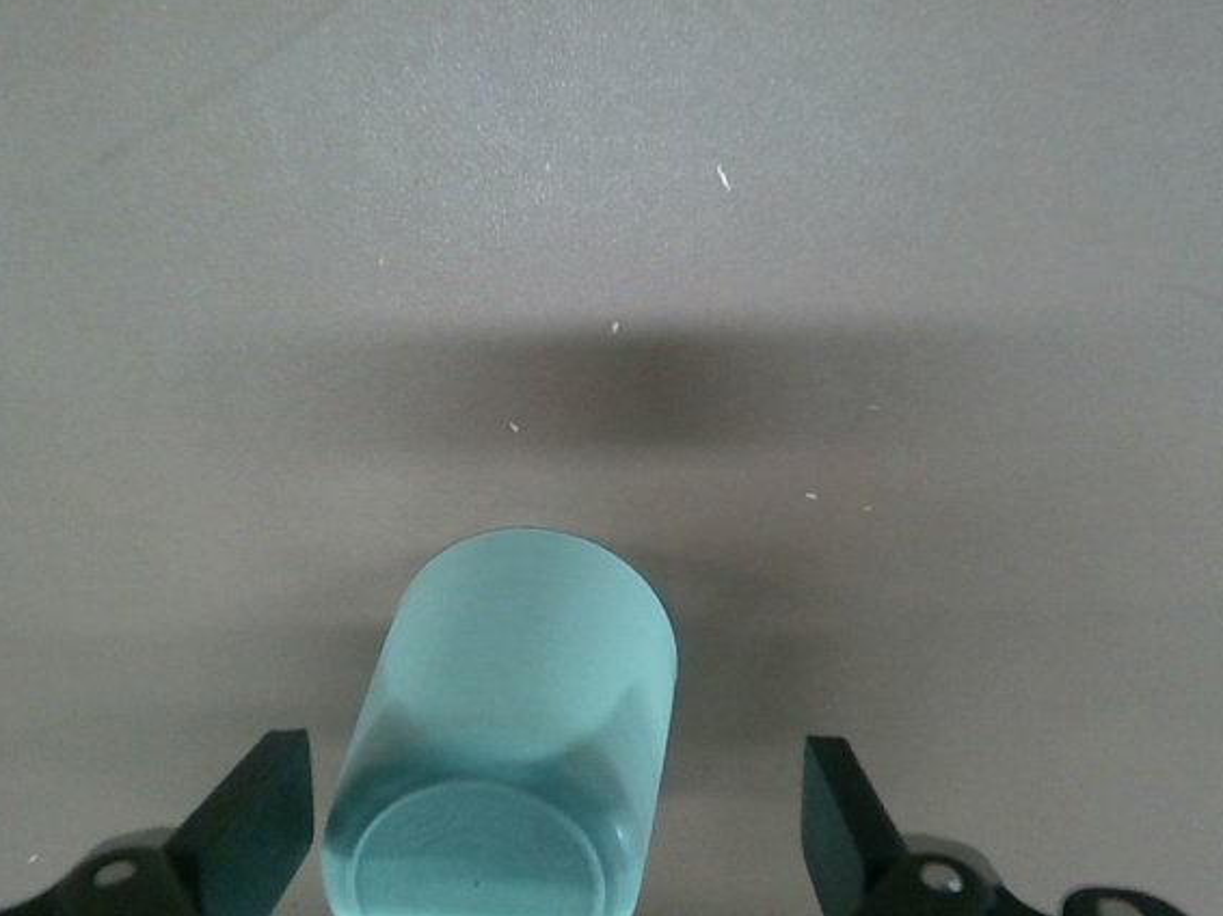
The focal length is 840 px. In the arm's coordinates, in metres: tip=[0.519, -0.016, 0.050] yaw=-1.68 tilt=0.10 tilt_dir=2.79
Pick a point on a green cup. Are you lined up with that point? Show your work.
Green cup: at (511, 763)
Spot straight below the gripper: (566, 756)
Error right in the image ≈ -0.007 m
Error up in the image ≈ 0.014 m
Image right, in the arm's axes = (cos(yaw), sin(yaw)) = (cos(-1.68), sin(-1.68)) = (-0.109, -0.994)
Image up, in the arm's axes = (-sin(yaw), cos(yaw)) = (0.994, -0.109)
Move = error right × image right + error up × image up = -0.007 × (-0.109, -0.994) + 0.014 × (0.994, -0.109) = (0.015, 0.005) m
New position = tip + move = (0.519, -0.016) + (0.015, 0.005) = (0.534, -0.011) m
Length of the move = √(0.015² + 0.005²) = 0.016 m
Lined up (within 0.02 m)? 0.016 < 0.02, so yes
